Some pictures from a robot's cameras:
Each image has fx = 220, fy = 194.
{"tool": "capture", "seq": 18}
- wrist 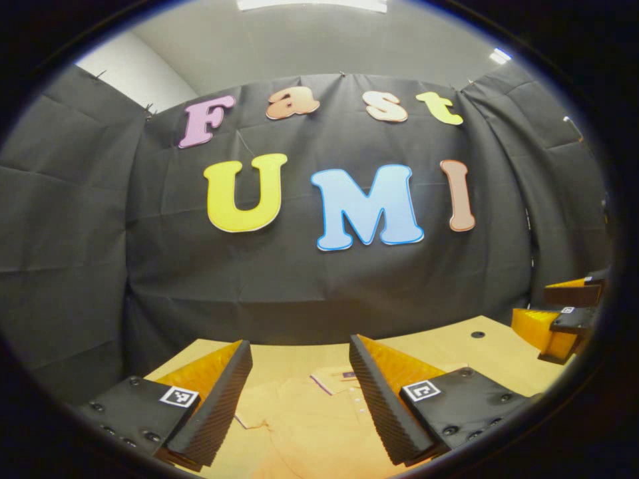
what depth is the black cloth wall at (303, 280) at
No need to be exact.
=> 830 millimeters or so.
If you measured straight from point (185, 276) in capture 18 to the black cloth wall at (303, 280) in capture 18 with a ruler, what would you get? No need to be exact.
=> Around 565 millimeters.
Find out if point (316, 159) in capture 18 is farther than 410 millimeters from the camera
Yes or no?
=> yes
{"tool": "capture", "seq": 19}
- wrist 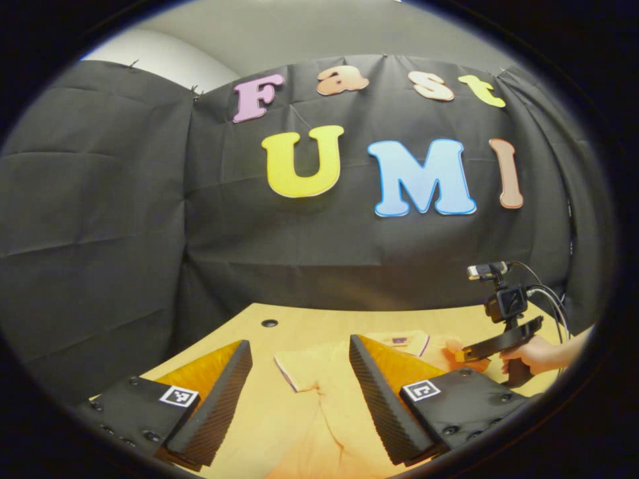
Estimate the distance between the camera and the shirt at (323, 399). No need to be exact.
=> The camera is 339 millimeters from the shirt at (323, 399).
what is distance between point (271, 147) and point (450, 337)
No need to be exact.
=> Straight line: 1255 millimeters.
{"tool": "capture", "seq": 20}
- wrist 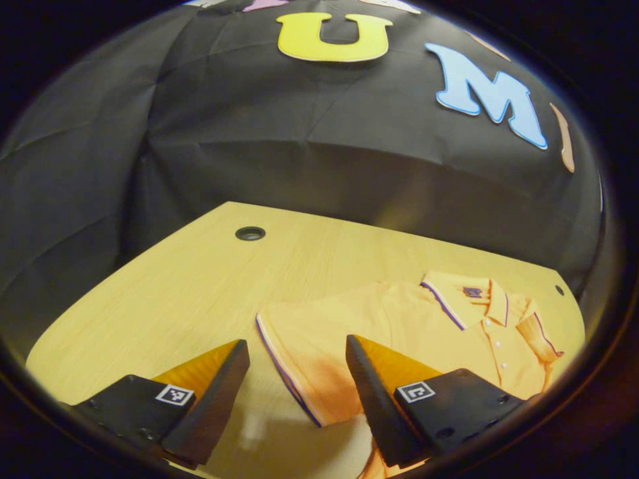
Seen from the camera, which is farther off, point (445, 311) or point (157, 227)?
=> Point (157, 227) is further away.
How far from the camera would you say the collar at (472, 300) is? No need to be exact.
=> It's about 272 millimeters away.
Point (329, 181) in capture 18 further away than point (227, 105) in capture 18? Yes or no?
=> no
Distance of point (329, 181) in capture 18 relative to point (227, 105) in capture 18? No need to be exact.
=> About 1006 millimeters.
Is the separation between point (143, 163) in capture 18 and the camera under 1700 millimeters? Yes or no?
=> yes
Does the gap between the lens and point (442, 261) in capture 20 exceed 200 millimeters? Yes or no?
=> yes
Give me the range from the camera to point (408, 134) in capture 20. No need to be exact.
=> I'd say 412 millimeters.
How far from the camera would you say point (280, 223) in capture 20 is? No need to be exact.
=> Looks like 444 millimeters.
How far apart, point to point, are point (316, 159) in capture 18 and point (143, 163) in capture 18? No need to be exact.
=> Roughly 1164 millimeters.
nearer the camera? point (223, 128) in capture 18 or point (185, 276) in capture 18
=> point (185, 276) in capture 18
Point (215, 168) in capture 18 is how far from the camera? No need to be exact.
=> 952 millimeters or so.
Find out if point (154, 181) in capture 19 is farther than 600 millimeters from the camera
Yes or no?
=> yes
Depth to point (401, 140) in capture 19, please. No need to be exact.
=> Looks like 868 millimeters.
